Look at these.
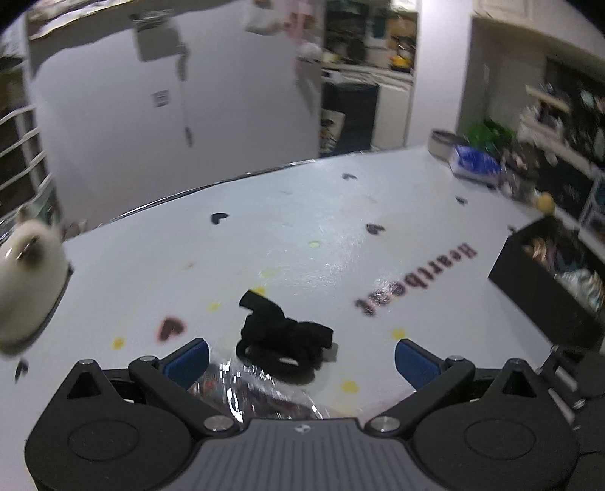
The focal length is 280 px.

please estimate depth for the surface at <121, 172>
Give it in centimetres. 83.1
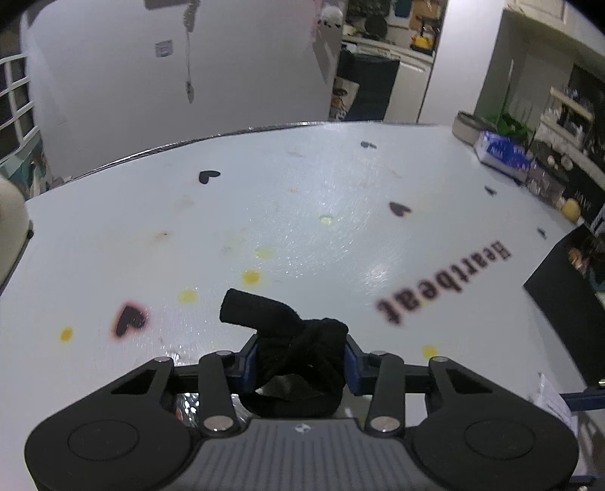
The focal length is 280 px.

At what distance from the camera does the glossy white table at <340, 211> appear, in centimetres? 28.4
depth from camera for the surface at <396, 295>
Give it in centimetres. 22.1
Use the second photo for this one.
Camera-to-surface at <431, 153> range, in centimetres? 43.5
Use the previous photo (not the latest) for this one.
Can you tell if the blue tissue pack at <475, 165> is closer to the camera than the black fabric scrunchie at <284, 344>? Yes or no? no
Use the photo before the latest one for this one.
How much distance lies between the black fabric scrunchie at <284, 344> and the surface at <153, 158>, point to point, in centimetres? 96.6
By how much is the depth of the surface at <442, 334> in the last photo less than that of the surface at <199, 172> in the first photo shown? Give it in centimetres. 80.1
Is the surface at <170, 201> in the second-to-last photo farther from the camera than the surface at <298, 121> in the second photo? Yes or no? no
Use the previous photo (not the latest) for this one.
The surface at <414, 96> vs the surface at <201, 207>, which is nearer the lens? surface at <201, 207>
